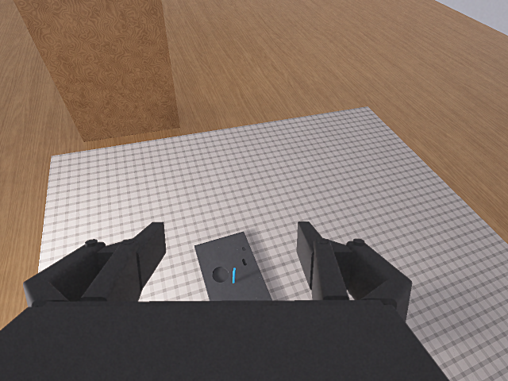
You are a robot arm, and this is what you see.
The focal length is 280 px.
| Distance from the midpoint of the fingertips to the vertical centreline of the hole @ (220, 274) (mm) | 153 mm |
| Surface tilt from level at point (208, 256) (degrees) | 0 degrees |
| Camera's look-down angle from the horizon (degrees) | 50 degrees |
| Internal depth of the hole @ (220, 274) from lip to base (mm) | 8 mm |
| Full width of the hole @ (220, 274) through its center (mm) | 33 mm |
